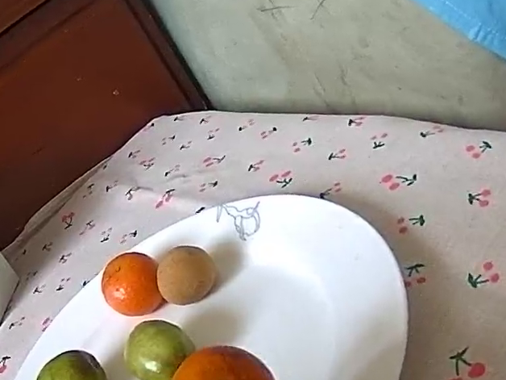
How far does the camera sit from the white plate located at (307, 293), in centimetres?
approx. 25.1 cm
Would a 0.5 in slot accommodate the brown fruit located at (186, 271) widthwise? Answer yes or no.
no
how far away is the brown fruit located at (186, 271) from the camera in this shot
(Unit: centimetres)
approx. 27.5 cm
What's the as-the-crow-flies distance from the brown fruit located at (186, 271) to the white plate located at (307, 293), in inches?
approx. 2.3 in
